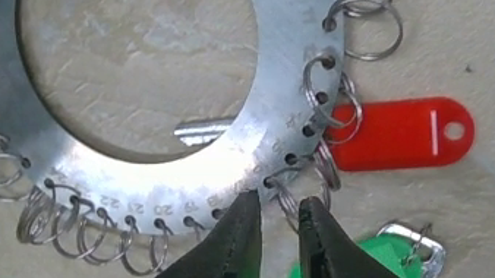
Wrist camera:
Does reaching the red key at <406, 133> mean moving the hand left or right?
Right

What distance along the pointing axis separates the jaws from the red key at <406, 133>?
3.5 cm

